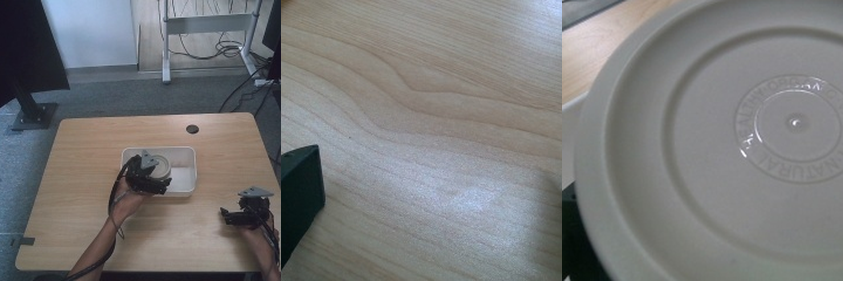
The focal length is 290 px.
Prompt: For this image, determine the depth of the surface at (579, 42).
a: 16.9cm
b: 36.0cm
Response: b

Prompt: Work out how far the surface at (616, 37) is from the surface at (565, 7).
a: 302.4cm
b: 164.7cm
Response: b

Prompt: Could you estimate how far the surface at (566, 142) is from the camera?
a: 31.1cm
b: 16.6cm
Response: b

